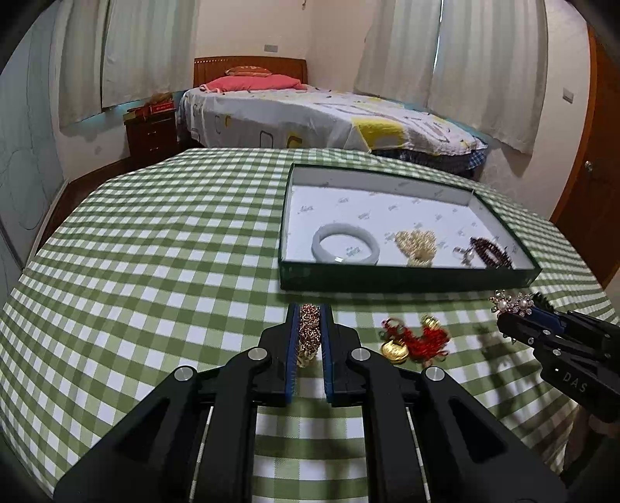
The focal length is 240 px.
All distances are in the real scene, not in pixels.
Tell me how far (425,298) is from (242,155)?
404 millimetres

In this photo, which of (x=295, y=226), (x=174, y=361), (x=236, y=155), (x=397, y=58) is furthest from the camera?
(x=397, y=58)

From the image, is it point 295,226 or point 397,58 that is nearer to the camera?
point 295,226

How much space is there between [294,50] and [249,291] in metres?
3.078

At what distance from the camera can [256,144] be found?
903mm

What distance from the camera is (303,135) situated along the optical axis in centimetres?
68.0

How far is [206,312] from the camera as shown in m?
0.174

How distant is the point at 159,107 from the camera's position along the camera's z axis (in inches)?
56.20

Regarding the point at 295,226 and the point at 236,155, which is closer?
the point at 295,226

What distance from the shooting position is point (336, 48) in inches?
73.79

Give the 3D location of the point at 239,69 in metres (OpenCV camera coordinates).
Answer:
(-0.642, -1.632, 1.642)

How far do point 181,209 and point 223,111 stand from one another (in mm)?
1077

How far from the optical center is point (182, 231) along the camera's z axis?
0.809 ft

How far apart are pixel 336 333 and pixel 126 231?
292 millimetres

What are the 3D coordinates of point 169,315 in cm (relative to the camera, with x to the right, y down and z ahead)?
(-11.4, 5.3, 16.5)

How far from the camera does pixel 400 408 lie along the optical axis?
0.048 metres

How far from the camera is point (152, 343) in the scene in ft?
0.468

